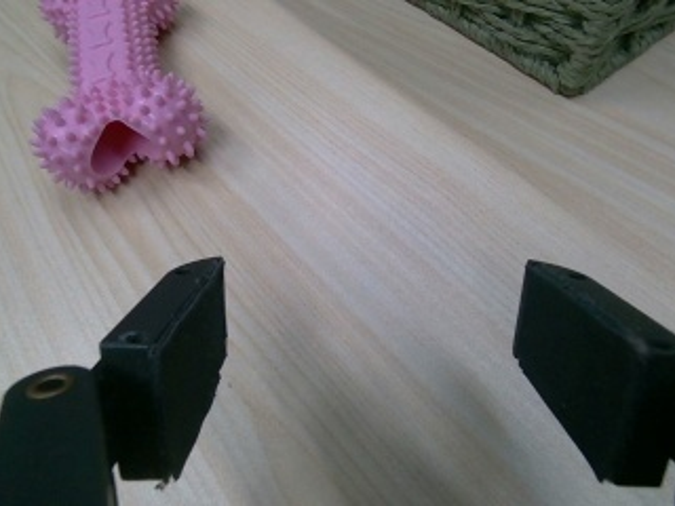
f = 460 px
[request] If I'm looking through this camera, how far away is the toy @ [119, 95] (mm)?
[reply] 153
[request] Estimate the distance from the camera to the surface at [323, 452]. Give it in mm.
[reply] 120
[request] Is it the surface at [178, 30] or the surface at [47, 405] that's closer to the camera?
[reply] surface at [47, 405]
[request] Range to the surface at [239, 452] (mm)?
[reply] 121
[request] How far off is the surface at [39, 171] from whoever took this picture (mm)?
[reply] 178
